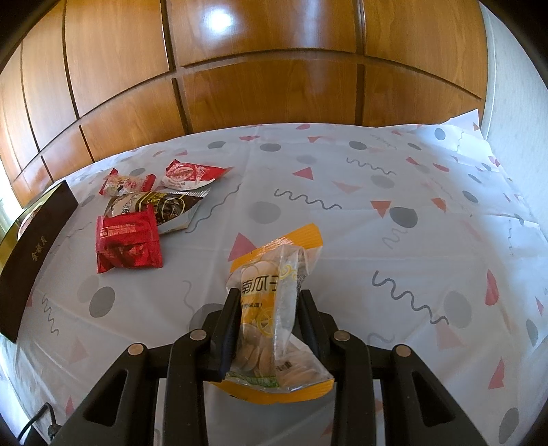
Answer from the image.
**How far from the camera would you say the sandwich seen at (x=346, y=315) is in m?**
not in view

**Locate a yellow snack bag and estimate the distance from the camera (m).**
(x=274, y=302), 0.087 m

